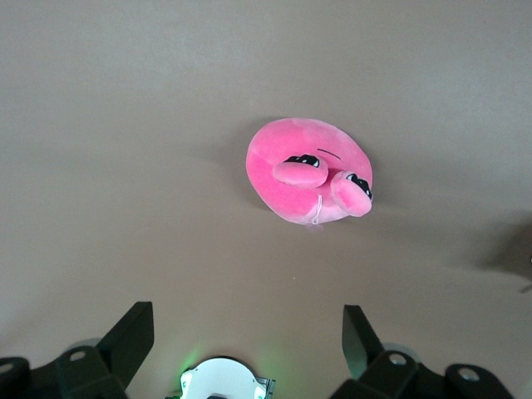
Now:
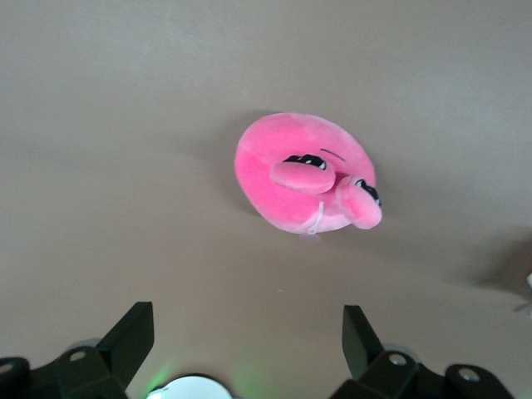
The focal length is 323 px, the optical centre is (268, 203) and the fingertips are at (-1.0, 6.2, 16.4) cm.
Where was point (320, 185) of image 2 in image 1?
[313, 181]
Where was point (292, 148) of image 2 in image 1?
[292, 149]
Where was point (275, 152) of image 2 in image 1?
[278, 154]
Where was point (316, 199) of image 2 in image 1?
[315, 192]
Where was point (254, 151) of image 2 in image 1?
[261, 154]
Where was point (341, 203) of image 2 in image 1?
[334, 195]
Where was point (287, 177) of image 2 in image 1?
[285, 175]
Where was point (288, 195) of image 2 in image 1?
[291, 191]
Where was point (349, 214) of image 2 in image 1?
[341, 205]
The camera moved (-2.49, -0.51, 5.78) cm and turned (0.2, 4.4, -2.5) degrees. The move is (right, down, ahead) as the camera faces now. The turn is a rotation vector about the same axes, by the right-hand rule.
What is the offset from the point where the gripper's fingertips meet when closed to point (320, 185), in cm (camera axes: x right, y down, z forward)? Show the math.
In image 1: (313, 181)
Lens distortion: small
Corrected for the turn = (313, 181) rotated by (-0.2, -4.4, 2.5) degrees = (289, 184)
Disparity in x = 289 − 320 = -31 px
Pixels from centre = 289 − 268 = 21 px
Depth = (focal length × move right − pixels from centre × move ahead) ÷ disparity = (323 × (-2.49) − 21 × 5.78) ÷ (-31) = (-804.27 − 121.38) ÷ (-31) = -925.65 ÷ (-31) = 29.9 cm
Right of the camera = (x − centre x) × depth ÷ focal length = (320 − 268) × 29.9 ÷ 323 = 4.8 cm
Down from the camera = (y − centre y) × depth ÷ focal length = (185 − 203) × 29.9 ÷ 323 = -1.7 cm
From the fingertips = (right, down, depth) − fingertips = (4.8, -1.7, 29.9) − (-1.0, 6.2, 16.4) = (5.8, -7.9, 13.5) cm
Between the fingers? no
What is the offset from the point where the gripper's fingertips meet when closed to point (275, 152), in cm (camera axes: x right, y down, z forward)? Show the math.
In image 1: (278, 154)
Lens distortion: small
Corrected for the turn = (278, 154) rotated by (-0.2, -4.4, 2.5) degrees = (255, 155)
Disparity in x = 255 − 275 = -20 px
Pixels from centre = 255 − 268 = -13 px
Depth = (focal length × move right − pixels from centre × move ahead) ÷ disparity = (323 × (-2.49) − (-13) × 5.78) ÷ (-20) = (-804.27 − (-75.14)) ÷ (-20) = -729.13 ÷ (-20) = 36.5 cm
Right of the camera = (x − centre x) × depth ÷ focal length = (275 − 268) × 36.5 ÷ 323 = 0.8 cm
Down from the camera = (y − centre y) × depth ÷ focal length = (152 − 203) × 36.5 ÷ 323 = -5.8 cm
From the fingertips = (right, down, depth) − fingertips = (0.8, -5.8, 36.5) − (-1.0, 6.2, 16.4) = (1.8, -12.0, 20.1) cm
Between the fingers? no
